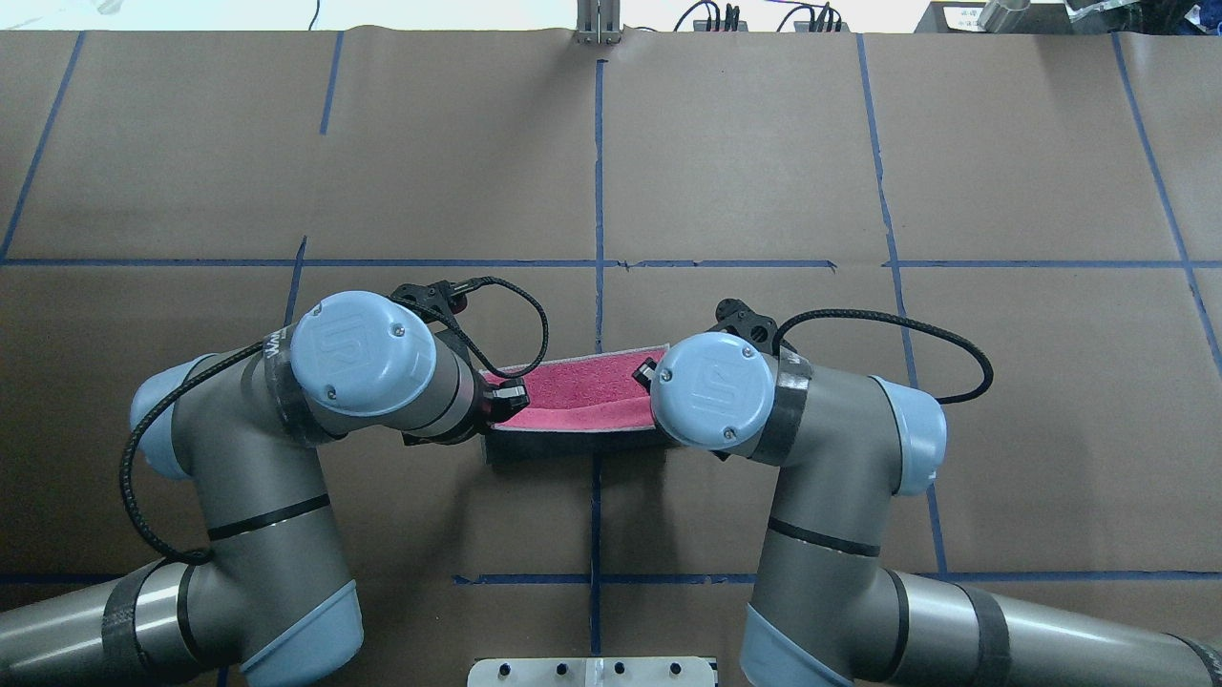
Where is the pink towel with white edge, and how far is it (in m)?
(600, 391), 0.827 m
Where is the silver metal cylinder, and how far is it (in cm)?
(998, 16), 107.9 cm
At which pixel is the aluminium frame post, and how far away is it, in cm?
(598, 21), 99.0 cm
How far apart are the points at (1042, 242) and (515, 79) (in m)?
0.79
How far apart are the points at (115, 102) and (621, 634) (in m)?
1.03
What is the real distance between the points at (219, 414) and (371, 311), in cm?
11.9
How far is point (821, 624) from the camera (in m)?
0.42
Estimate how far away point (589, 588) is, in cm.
75.2
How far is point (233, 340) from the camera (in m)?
0.85
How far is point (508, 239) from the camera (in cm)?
90.8
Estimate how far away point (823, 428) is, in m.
0.43
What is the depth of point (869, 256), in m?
0.90
